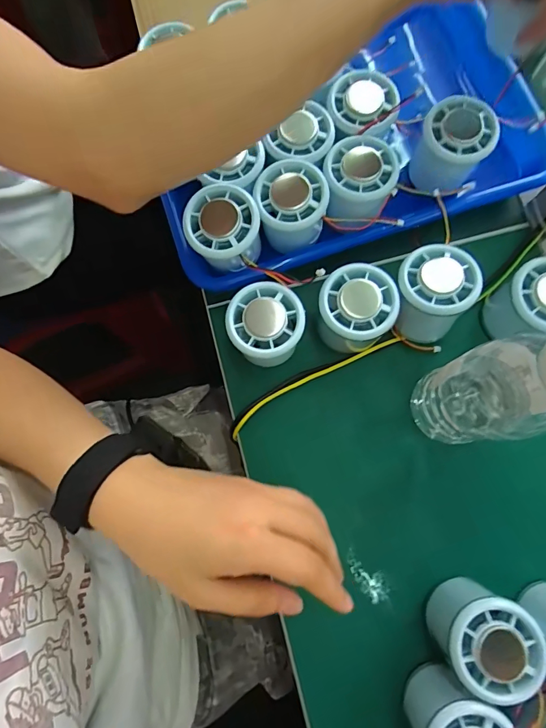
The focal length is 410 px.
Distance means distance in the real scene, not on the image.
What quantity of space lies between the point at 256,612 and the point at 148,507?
0.087 m

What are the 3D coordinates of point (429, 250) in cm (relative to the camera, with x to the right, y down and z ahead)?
(11.5, -8.3, 30.3)

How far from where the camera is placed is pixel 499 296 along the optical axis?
0.348 meters

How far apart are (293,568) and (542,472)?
22.9 centimetres

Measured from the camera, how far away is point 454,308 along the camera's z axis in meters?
0.288

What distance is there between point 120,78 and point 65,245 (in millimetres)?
359

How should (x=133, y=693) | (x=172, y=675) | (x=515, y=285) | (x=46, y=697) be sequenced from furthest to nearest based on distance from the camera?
(x=172, y=675), (x=133, y=693), (x=515, y=285), (x=46, y=697)

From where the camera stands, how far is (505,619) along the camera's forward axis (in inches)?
10.23

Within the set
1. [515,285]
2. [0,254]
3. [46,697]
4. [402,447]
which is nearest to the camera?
[46,697]

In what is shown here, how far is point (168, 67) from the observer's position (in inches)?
8.06

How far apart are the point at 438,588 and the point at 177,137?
1.143ft

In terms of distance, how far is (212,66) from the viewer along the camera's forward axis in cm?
19.9

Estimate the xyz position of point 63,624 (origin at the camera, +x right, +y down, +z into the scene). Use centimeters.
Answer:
(-14.4, 17.9, 28.4)

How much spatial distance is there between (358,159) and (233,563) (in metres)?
0.361

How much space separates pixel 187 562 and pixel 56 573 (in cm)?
13.3

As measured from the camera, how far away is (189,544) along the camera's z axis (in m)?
0.227

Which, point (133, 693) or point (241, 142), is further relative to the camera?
point (133, 693)

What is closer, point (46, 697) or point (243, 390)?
point (46, 697)

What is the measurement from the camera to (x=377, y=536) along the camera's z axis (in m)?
0.320

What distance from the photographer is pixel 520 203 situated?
0.369 m

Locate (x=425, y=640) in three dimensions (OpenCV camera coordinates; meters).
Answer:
(0.114, 0.206, 0.308)

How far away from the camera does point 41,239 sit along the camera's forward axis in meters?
0.498

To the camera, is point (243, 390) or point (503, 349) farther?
point (243, 390)
